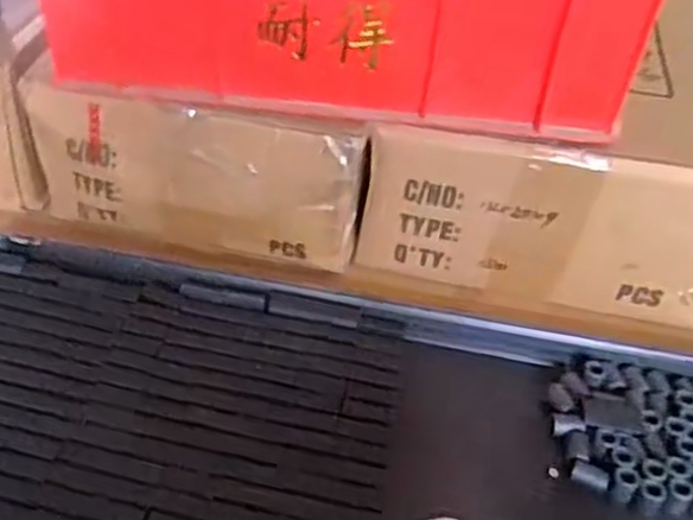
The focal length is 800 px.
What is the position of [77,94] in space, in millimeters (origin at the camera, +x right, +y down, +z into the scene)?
(-193, -119, 553)

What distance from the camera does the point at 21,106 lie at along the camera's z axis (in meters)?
0.575

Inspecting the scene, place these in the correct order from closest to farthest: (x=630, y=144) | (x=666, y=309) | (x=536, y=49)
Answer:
(x=536, y=49)
(x=630, y=144)
(x=666, y=309)

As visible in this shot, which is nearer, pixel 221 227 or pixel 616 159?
pixel 616 159

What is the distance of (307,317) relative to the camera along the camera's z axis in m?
0.580

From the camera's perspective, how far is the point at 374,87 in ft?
1.716

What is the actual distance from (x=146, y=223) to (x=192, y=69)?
0.451 feet

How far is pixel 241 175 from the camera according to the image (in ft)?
1.883

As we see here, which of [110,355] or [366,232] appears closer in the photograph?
[110,355]

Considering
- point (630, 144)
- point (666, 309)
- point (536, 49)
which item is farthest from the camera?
point (666, 309)

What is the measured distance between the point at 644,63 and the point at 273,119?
0.963 feet

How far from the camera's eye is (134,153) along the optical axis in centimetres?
57.7

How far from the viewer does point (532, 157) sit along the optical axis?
0.538 m

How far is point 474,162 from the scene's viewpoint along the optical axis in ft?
1.801

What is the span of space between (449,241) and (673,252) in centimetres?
14.7

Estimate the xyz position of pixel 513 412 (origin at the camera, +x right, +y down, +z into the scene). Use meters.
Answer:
(0.105, 0.097, 0.539)

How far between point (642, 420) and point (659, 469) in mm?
36

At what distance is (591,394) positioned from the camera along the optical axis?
1.804 ft

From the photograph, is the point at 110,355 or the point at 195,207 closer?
the point at 110,355

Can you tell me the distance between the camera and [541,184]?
1.799 feet

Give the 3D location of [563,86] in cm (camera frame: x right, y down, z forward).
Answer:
(13.3, -10.8, 51.1)

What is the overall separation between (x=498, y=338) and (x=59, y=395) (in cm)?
30.4

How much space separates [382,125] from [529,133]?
0.094 meters
